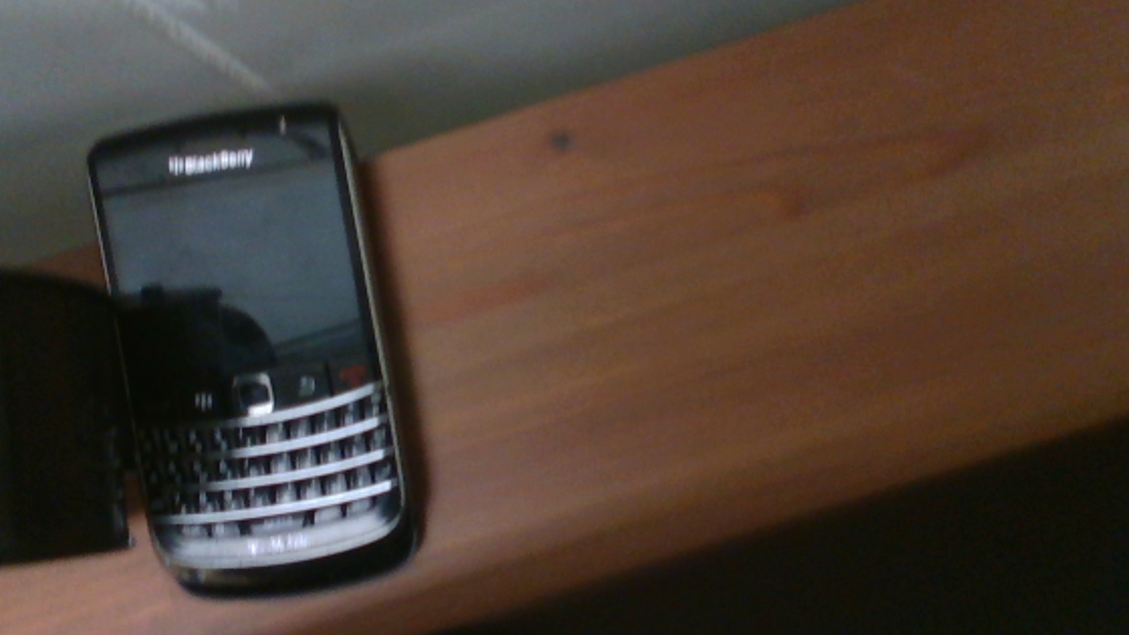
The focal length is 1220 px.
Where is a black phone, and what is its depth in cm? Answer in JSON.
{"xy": [238, 267], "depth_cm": 27.9}
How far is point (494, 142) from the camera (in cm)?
28.8
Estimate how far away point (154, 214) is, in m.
0.281
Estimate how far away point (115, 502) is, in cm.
24.7
